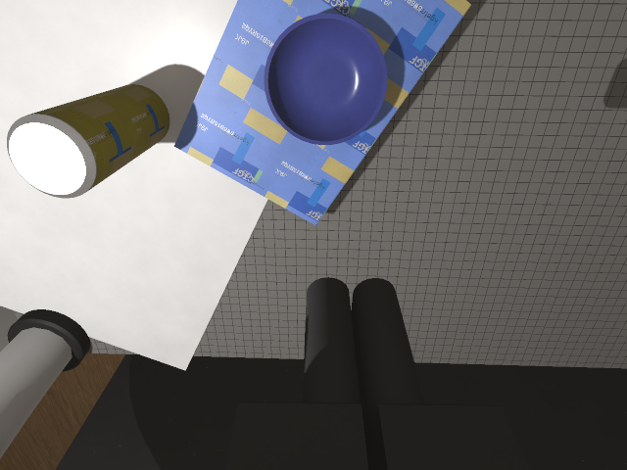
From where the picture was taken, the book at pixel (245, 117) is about 31.3 cm away.
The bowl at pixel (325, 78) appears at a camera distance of 29.3 cm.
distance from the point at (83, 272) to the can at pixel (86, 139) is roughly 26.3 cm
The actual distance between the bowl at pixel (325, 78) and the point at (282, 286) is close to 23.5 cm.
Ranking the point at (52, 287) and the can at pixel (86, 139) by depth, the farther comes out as the point at (52, 287).
